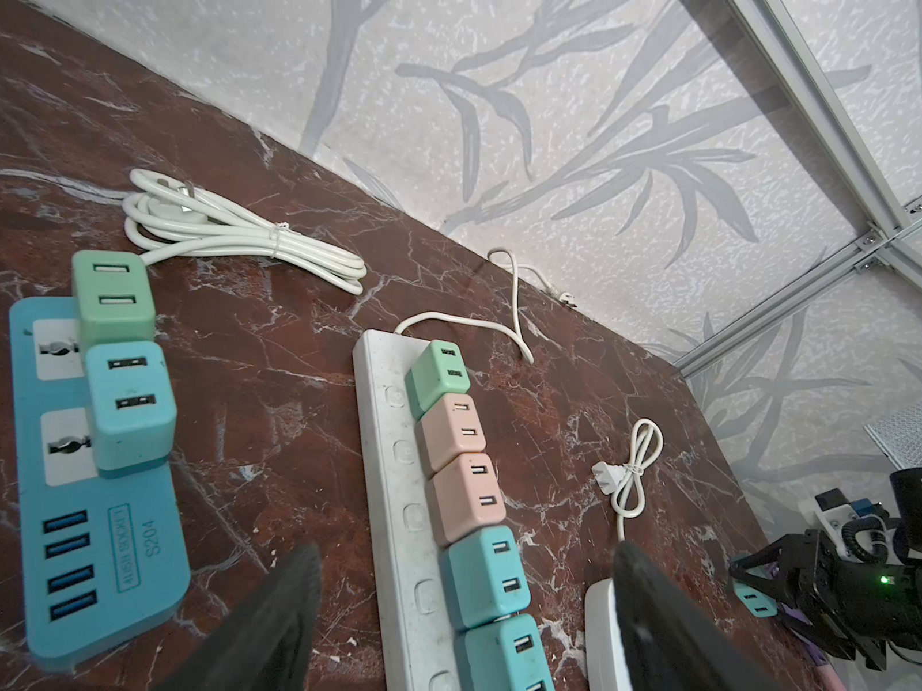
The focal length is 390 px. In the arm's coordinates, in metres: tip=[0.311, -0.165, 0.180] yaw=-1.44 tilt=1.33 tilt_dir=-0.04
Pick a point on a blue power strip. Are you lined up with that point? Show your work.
Blue power strip: pixel (94, 539)
Going straight down, the gripper lands at: (260, 677)
Offset right in the picture ~ -0.087 m
Offset up in the picture ~ 0.033 m
Picture right, in the arm's axes = (cos(yaw), sin(yaw)) = (cos(-1.44), sin(-1.44)) = (0.130, -0.991)
Picture up, in the arm's axes = (-sin(yaw), cos(yaw)) = (0.991, 0.130)
Move = offset right * picture right + offset up * picture up = -0.087 * (0.130, -0.991) + 0.033 * (0.991, 0.130) = (0.021, 0.091) m
Target = tip + move = (0.311, -0.165) + (0.021, 0.091) = (0.332, -0.074) m
Distance to move = sqrt(0.021**2 + 0.091**2) = 0.093 m
Lined up (within 0.02 m)? 0.093 >= 0.02, so no
